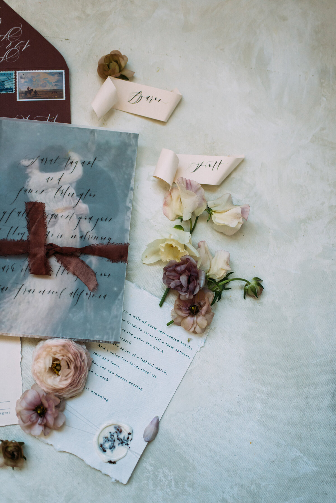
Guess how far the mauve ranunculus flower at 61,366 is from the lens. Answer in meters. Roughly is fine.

0.29 metres

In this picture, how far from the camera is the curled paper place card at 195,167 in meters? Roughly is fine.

0.33 metres

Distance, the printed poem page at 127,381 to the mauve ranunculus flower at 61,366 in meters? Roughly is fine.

0.05 metres

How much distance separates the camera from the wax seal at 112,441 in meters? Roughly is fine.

0.30 metres

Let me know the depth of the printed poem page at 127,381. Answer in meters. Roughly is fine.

0.31 metres

